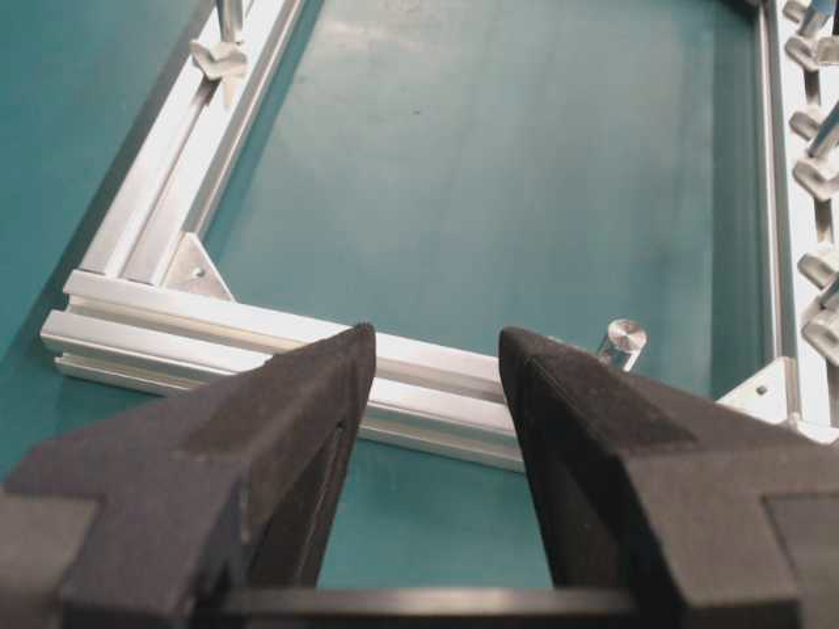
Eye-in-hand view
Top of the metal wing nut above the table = 3.6 cm
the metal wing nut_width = 2.4 cm
